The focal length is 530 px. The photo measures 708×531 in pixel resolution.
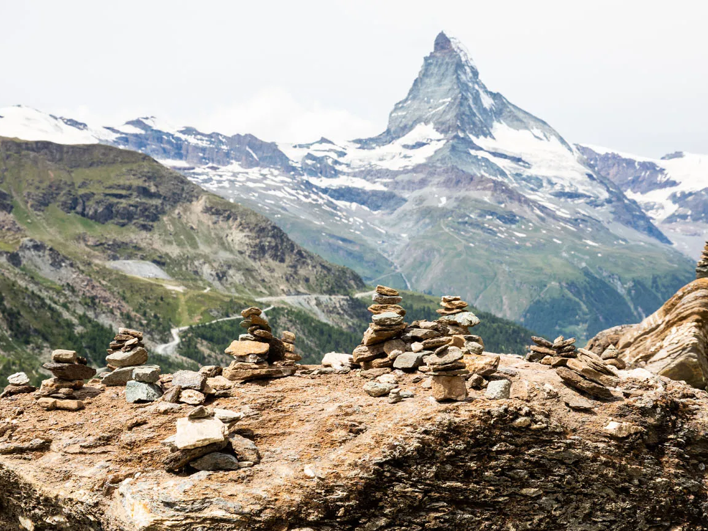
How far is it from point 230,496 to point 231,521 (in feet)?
1.83

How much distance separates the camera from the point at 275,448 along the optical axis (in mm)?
14197

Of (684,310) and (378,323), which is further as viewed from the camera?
(684,310)

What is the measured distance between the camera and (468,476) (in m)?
13.9

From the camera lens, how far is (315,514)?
41.8 ft

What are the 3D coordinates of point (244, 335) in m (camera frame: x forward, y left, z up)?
(19.10, 3.90, -2.51)

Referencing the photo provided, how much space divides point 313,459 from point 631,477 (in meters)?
8.87

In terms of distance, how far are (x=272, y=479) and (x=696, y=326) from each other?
2423 cm

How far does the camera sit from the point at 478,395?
14.8 m

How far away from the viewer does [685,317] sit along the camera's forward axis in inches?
1133

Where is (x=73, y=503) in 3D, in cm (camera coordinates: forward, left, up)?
(1319, 687, -586)

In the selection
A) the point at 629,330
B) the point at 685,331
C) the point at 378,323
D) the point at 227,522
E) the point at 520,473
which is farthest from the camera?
the point at 629,330

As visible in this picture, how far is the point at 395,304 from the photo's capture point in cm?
2036

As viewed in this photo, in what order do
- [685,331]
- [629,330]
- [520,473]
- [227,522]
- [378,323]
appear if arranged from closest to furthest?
1. [227,522]
2. [520,473]
3. [378,323]
4. [685,331]
5. [629,330]

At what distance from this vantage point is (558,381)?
53.3 feet

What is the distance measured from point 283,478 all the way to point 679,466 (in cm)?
1133

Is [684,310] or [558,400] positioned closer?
[558,400]

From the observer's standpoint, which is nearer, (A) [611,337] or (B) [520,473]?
(B) [520,473]

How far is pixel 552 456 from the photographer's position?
14.2 meters

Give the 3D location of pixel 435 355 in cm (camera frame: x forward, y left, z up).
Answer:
(1552, -238, -265)

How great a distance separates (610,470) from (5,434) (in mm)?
16829

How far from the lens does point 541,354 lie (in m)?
20.6

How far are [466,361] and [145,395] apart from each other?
9.96 m
